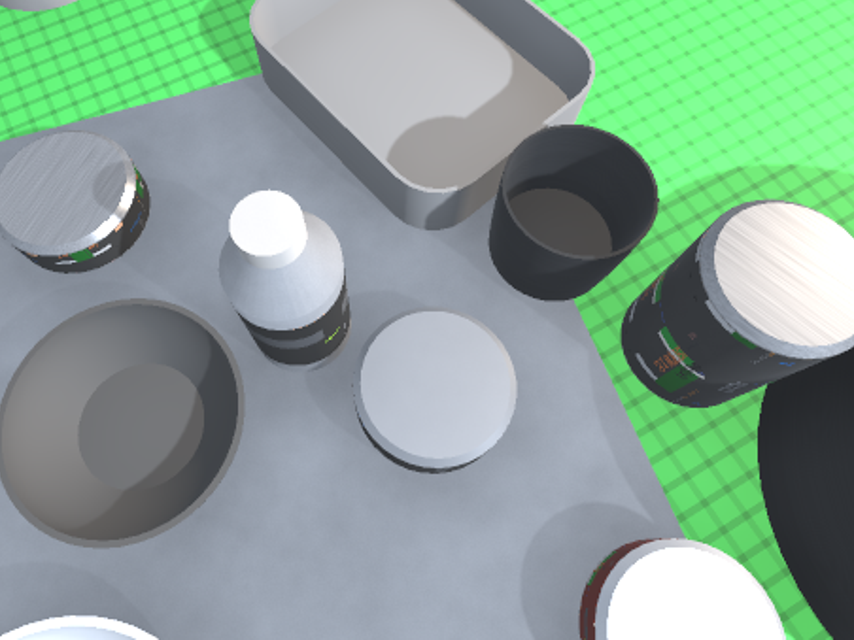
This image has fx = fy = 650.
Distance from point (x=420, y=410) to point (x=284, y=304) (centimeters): 9.5 centimetres
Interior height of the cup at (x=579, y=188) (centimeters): 6.0 centimetres
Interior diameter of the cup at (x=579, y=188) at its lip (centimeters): 7.7 centimetres
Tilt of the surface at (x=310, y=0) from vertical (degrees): 0°
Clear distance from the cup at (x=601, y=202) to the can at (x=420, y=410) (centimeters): 3.9 centimetres
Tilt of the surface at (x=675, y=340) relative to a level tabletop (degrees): 90°
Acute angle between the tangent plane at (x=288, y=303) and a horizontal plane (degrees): 59°
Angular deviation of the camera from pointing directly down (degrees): 19°
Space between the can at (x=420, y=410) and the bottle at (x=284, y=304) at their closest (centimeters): 1.4 centimetres
